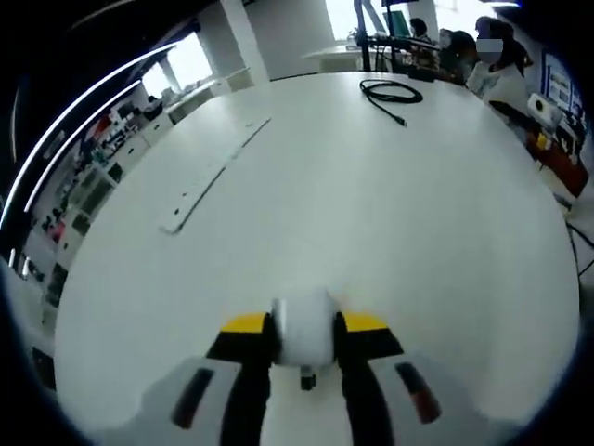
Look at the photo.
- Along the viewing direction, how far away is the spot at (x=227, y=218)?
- Approximately 21 cm.
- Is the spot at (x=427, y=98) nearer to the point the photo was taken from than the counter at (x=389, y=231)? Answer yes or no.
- No.
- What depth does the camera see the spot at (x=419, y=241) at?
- Approximately 14 cm.
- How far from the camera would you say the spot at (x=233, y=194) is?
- Approximately 23 cm.
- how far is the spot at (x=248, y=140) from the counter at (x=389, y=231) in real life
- Approximately 29 cm.
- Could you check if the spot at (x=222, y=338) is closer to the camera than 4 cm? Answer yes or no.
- No.
